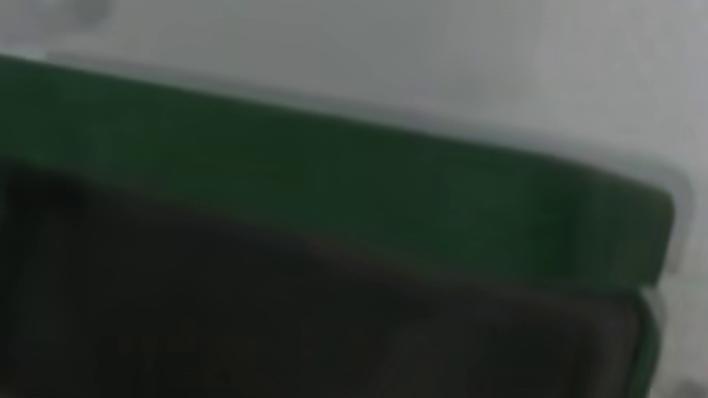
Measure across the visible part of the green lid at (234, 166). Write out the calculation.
Real span ≈ 1.8 cm
Edge pixels: (226, 215), (247, 102)
Span in the image = √((247 − 226)² + (215 − 102)²) = 115 px
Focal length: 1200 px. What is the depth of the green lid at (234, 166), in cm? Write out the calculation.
Distance = focal length × real span / span in the image = 1200 × 1.8 / 115 = 18.8 cm
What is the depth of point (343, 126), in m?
0.18
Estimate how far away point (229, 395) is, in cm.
25.5
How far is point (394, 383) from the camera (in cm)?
23.8
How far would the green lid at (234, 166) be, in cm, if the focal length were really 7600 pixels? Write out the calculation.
Distance = focal length × real span / span in the image = 7600 × 1.8 / 115 = 119.0 cm
